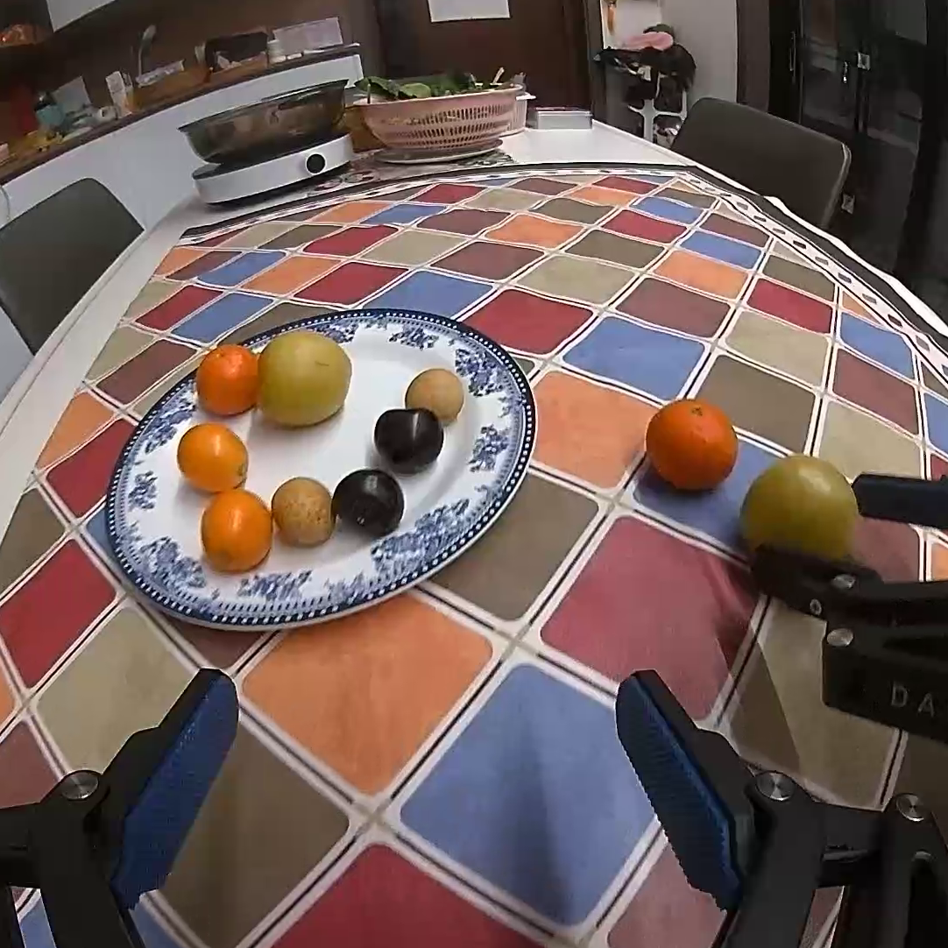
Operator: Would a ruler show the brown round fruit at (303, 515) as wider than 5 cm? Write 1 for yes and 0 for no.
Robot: 0
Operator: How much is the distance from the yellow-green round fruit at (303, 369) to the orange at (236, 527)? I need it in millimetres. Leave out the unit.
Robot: 86
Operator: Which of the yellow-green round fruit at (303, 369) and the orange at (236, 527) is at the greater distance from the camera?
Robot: yellow-green round fruit
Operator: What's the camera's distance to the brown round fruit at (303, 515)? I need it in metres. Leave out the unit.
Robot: 0.204
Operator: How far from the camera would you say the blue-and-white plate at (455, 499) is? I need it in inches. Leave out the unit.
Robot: 8.4
